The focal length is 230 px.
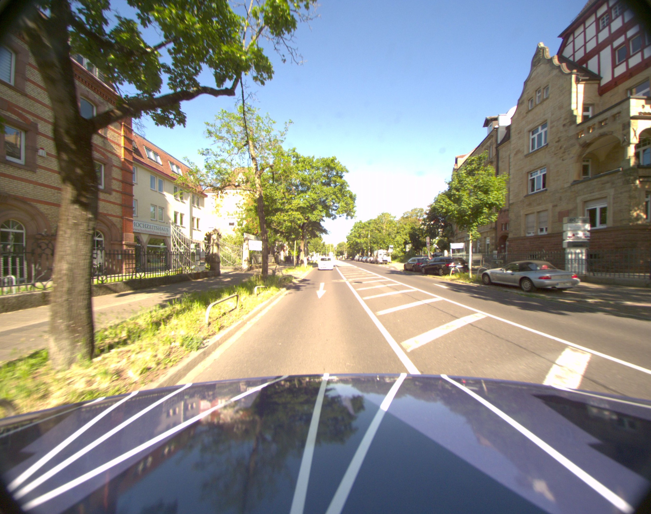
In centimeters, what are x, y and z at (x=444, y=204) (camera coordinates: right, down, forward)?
(702, -331, 1365)

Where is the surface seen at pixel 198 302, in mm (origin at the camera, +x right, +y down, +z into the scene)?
(-3286, 1084, 5848)

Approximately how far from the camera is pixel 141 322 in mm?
4465

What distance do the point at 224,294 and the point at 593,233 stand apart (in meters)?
22.3

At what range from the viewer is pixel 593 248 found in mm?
14702

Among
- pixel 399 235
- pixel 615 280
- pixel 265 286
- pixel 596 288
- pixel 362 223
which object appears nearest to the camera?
pixel 265 286

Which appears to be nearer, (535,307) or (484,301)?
(535,307)

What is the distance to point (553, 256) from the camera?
56.4 ft

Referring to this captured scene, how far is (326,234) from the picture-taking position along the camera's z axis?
26788 mm

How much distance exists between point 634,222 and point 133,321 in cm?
2305

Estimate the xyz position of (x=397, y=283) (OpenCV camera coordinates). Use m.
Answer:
(4.71, 1.57, 15.21)

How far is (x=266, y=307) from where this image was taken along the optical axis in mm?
7241

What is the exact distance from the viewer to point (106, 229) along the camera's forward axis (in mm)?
13438

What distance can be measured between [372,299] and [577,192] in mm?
17797

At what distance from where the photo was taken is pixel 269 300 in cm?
814

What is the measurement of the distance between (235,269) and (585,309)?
2050cm

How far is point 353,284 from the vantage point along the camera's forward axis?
13.7 metres

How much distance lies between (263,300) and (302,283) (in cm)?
681

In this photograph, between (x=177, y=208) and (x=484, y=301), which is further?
(x=177, y=208)

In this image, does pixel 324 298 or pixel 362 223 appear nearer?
pixel 324 298

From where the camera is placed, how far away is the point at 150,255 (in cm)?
904

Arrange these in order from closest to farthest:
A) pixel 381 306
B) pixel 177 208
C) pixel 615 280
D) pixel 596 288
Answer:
pixel 381 306, pixel 596 288, pixel 615 280, pixel 177 208

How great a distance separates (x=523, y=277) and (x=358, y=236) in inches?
2474
